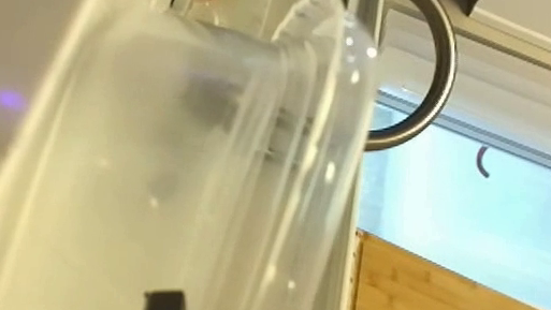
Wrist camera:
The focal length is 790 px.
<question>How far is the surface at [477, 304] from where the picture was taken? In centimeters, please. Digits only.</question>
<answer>103.2</answer>
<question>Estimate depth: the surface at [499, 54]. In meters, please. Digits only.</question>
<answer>1.378</answer>
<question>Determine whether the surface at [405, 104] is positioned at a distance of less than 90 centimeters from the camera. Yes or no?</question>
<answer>No</answer>
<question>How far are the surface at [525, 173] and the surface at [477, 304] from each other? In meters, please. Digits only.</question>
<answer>0.482</answer>
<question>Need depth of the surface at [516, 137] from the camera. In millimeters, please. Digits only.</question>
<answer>1335</answer>
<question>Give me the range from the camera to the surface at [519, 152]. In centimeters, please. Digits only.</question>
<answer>138.8</answer>
